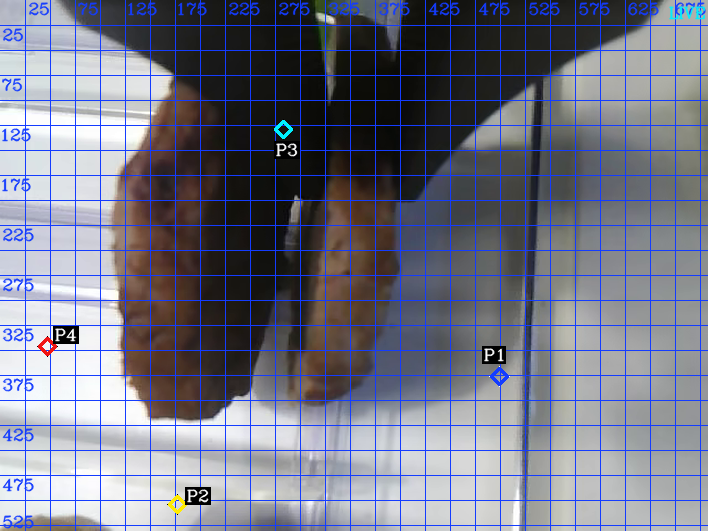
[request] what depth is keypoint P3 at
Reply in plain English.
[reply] About 0.086m.
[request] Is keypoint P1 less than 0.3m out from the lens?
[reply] yes
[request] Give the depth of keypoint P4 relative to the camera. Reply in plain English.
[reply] Depth: 0.183m.
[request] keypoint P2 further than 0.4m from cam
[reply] no
